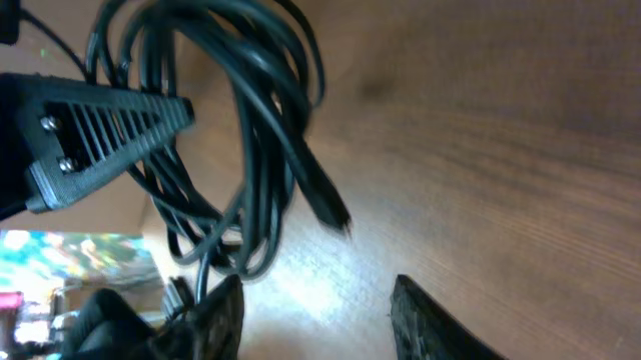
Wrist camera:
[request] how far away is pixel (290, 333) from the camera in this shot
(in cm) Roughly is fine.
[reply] approximately 34 cm
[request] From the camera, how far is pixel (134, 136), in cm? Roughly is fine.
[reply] approximately 17 cm
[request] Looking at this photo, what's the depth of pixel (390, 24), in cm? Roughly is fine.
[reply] approximately 29 cm
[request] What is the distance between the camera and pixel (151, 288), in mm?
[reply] approximately 2392 mm
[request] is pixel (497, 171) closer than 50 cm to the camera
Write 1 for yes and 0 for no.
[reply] 1
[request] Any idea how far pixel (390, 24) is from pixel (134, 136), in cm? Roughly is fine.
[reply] approximately 23 cm
